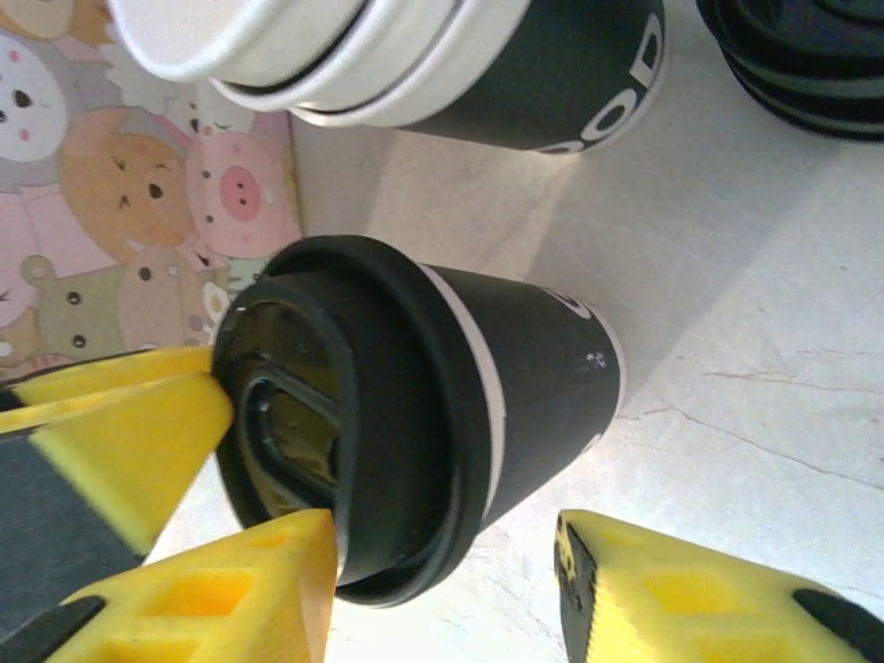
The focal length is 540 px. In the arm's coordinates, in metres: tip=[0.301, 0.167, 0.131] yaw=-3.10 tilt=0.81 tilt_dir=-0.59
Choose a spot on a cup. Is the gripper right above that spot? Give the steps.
Cup: pixel (457, 401)
Where the gripper would land: (482, 520)
Gap right in the picture ≈ -0.005 m
Gap up in the picture ≈ 0.022 m
Picture right, in the arm's axes = (cos(yaw), sin(yaw)) = (cos(-3.10), sin(-3.10)) = (-0.999, -0.042)
Picture up, in the arm's axes = (-sin(yaw), cos(yaw)) = (0.042, -0.999)
Move = gap right * picture right + gap up * picture up = -0.005 * (-0.999, -0.042) + 0.022 * (0.042, -0.999) = (0.006, -0.022) m
New position = tip + move = (0.301, 0.167) + (0.006, -0.022) = (0.307, 0.145) m
Distance to move = sqrt(0.006^2 + (-0.022)^2) = 0.023 m
Lined up (within 0.02 m)? 0.023 >= 0.02, so no
